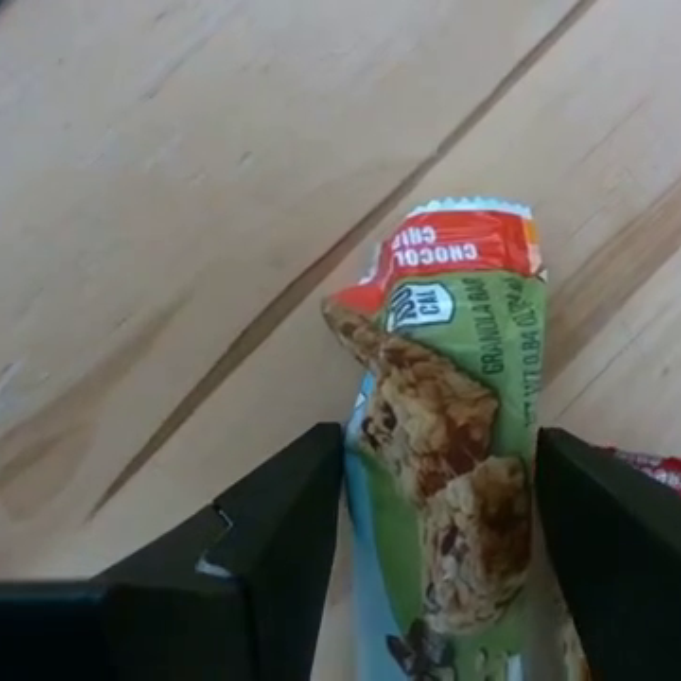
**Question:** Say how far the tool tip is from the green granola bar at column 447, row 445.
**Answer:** 19 mm away.

